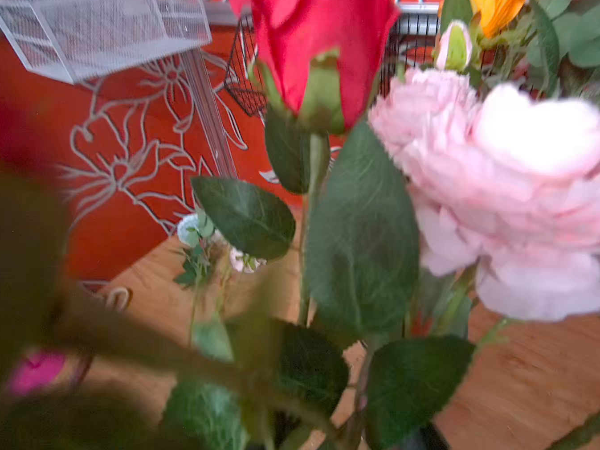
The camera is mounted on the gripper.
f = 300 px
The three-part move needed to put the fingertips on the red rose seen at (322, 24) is 0.7 cm to the left, 10.2 cm up and 4.2 cm forward.
